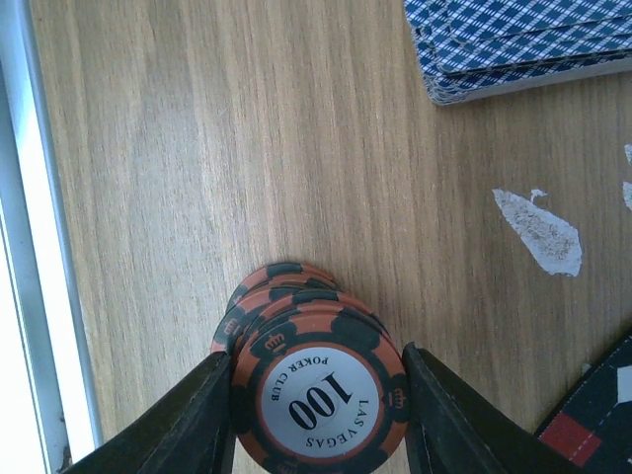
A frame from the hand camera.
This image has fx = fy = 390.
What is the Euclidean distance between the round red-and-black mat at column 602, row 415 and the point at column 186, row 147? A rough figure will do. Tell me briefly.
Somewhere around 16 centimetres.
Looking at this photo, what's the depth of the point at column 240, row 166? A rough figure will do. Tell me briefly.
The point at column 240, row 166 sits about 12 centimetres away.
What's the distance to the point at column 446, row 232 from the camera position? A rough figure will do. Tell me briefly.
It's 12 centimetres away.
How much distance separates the camera from the round red-and-black mat at column 602, row 415? A rough figure will do. Tell me briefly.
Close to 12 centimetres.
Looking at this photo, is the point at column 147, row 290 or the point at column 212, row 368 farther from where the picture was taken? Tell me briefly.
The point at column 147, row 290 is further away.
In this picture, how far from the camera is the point at column 211, row 50? A rough figure will do. Tell me briefly.
The camera is 12 centimetres from the point at column 211, row 50.
Give me the range from the camera to the point at column 186, row 147. A rough figure will do. Tell me briefly.
I'd estimate 12 centimetres.
